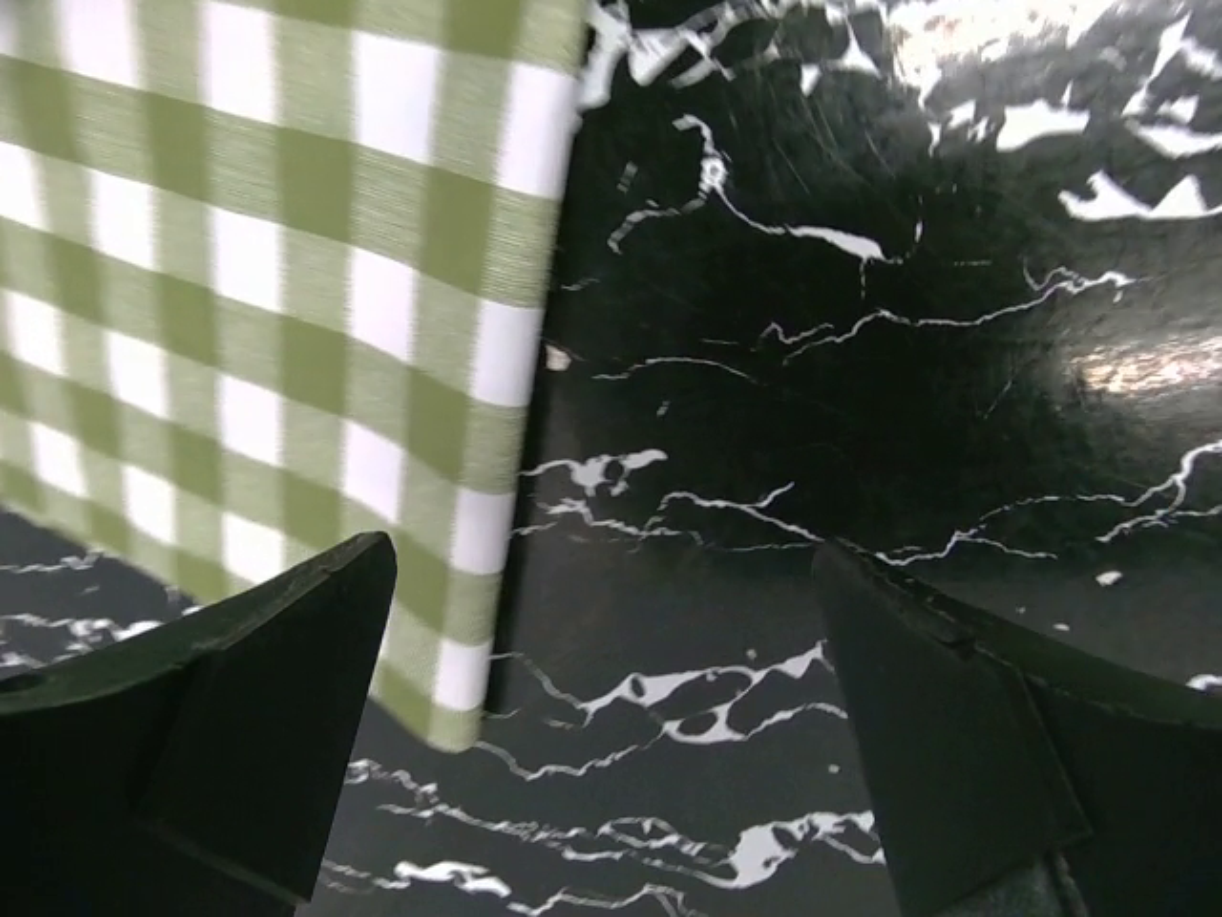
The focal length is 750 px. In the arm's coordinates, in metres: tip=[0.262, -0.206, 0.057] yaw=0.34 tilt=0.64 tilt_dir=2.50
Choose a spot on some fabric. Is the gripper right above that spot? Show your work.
Fabric: pixel (277, 209)
Going straight down, the gripper lands at: (672, 489)
Error right in the image ~ -0.113 m
Error up in the image ~ 0.065 m
Image right, in the arm's axes = (cos(yaw), sin(yaw)) = (cos(0.34), sin(0.34)) = (0.943, 0.333)
Image up, in the arm's axes = (-sin(yaw), cos(yaw)) = (-0.333, 0.943)
Move = error right * image right + error up * image up = -0.113 * (0.943, 0.333) + 0.065 * (-0.333, 0.943) = (-0.128, 0.024) m
New position = tip + move = (0.262, -0.206) + (-0.128, 0.024) = (0.134, -0.182) m
Length of the move = sqrt((-0.128)**2 + 0.024**2) = 0.130 m
Lined up (within 0.02 m)? 0.130 >= 0.02, so no
